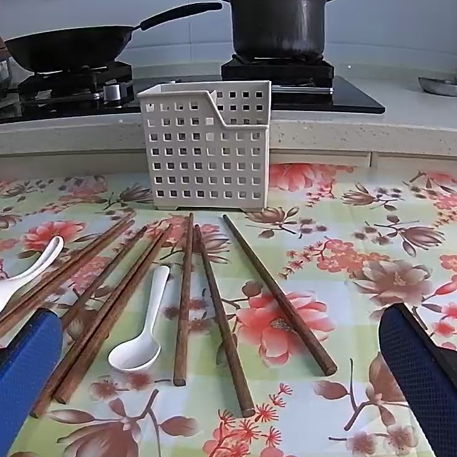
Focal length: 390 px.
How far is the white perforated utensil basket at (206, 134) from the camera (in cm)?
45.0
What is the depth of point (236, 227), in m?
0.428
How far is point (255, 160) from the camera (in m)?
0.431
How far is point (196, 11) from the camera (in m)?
0.722
